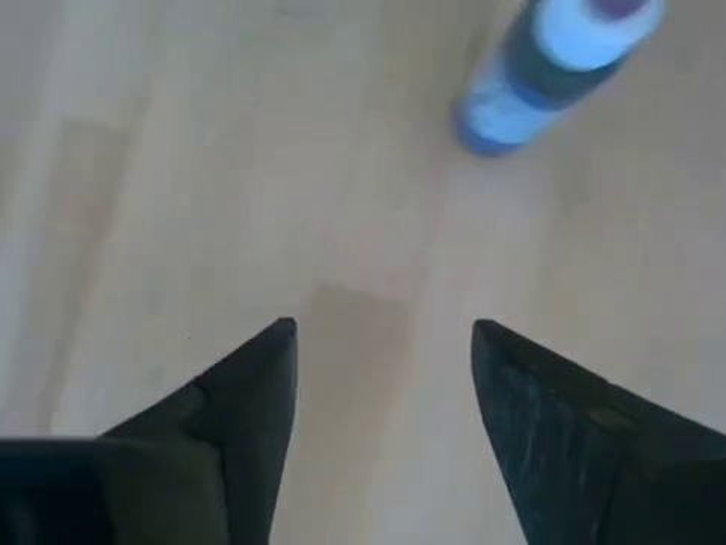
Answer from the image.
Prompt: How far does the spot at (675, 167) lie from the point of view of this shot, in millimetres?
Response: around 232 millimetres

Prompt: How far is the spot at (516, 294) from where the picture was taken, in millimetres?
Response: around 223 millimetres

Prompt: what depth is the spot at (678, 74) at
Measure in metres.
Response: around 0.234 metres

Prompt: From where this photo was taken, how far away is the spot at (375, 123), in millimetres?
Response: around 220 millimetres

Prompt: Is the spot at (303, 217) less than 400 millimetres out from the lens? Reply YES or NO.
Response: YES

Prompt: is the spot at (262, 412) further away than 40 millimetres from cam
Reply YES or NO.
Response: YES

